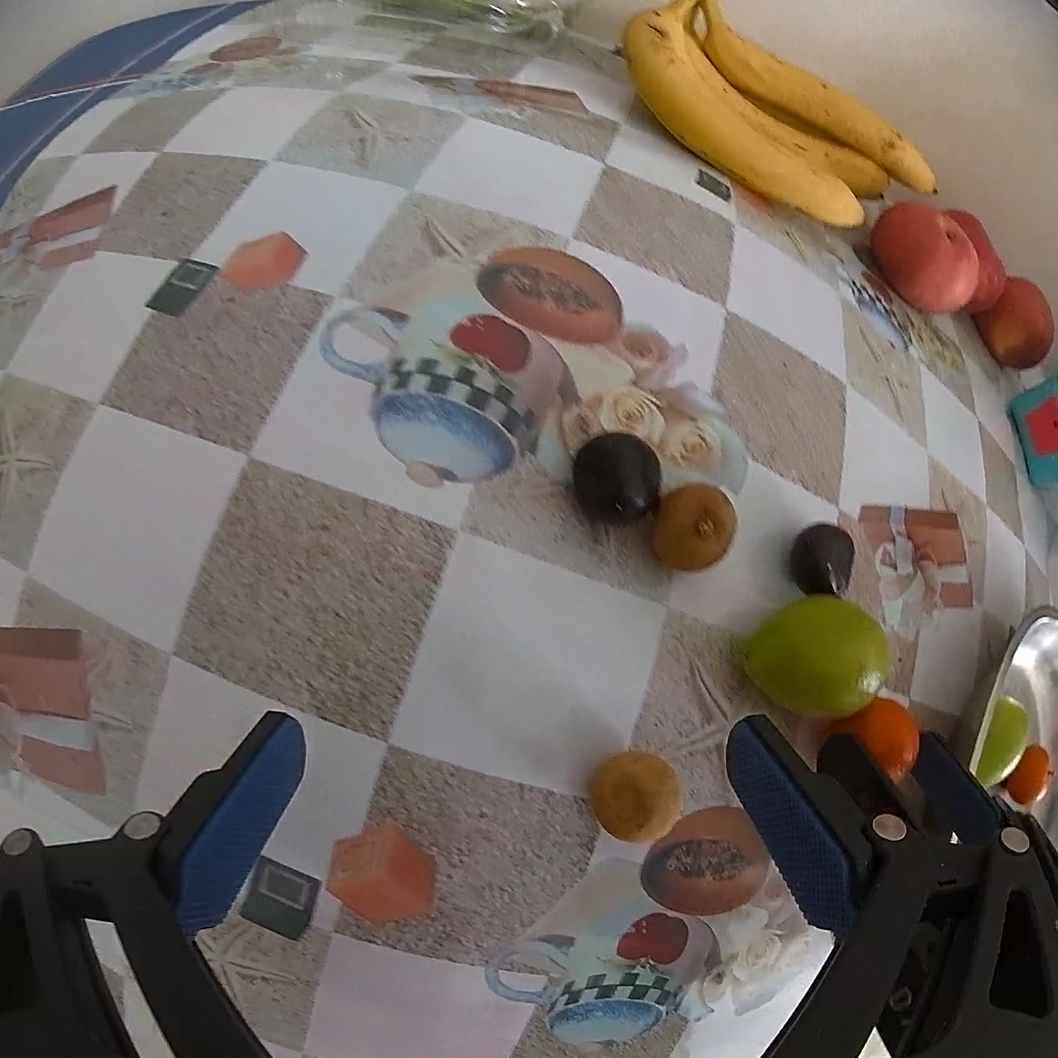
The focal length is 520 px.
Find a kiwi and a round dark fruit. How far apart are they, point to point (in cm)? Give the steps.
Kiwi: pixel (697, 520), depth ≈ 13.5 cm
Round dark fruit: pixel (618, 475), depth ≈ 13.5 cm
Difference across the image ≈ 2.5 cm
Depth difference = 13.5 - 13.5 = 0.0 cm
Straight-line distance = √(difference across the image² + depth difference²) = √(2.5² + 0.0²) = 2.5 cm
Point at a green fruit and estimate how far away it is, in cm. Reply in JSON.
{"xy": [820, 654], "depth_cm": 12.7}
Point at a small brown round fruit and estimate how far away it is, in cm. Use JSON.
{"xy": [632, 790], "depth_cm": 12.1}
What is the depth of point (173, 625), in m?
0.122
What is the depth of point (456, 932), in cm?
12.2
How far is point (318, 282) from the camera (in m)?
0.148
